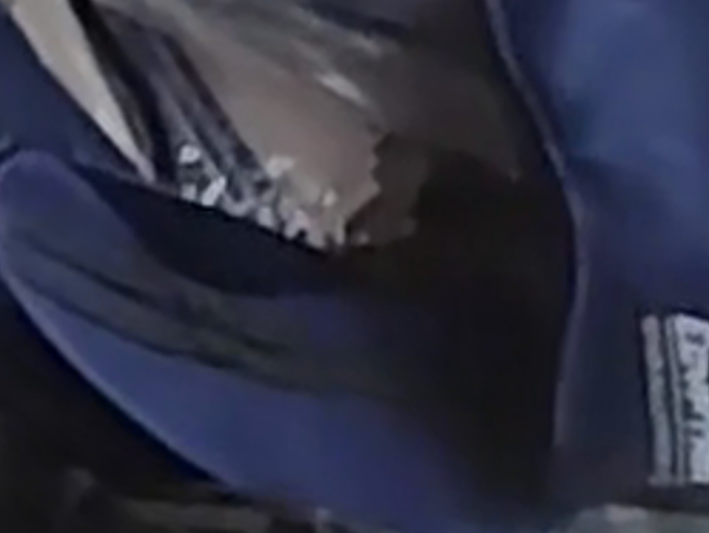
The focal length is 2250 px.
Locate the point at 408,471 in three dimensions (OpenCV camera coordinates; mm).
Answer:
(13, 50, 547)

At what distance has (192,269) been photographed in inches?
21.03

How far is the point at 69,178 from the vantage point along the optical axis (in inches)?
20.26

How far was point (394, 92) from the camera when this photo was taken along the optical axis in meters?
0.572

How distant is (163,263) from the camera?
52.7cm

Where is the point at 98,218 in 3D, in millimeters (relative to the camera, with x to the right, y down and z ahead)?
(-59, -11, 516)

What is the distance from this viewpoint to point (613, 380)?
20.83 inches

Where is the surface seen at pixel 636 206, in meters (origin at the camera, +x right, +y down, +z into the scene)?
(0.065, -0.014, 0.521)

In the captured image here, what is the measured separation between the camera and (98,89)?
60.7cm

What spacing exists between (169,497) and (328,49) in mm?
144

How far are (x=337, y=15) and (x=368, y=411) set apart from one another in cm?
10.2

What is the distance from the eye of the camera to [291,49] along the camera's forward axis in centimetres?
57.4

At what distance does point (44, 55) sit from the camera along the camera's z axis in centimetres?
60.9

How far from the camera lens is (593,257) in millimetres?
525
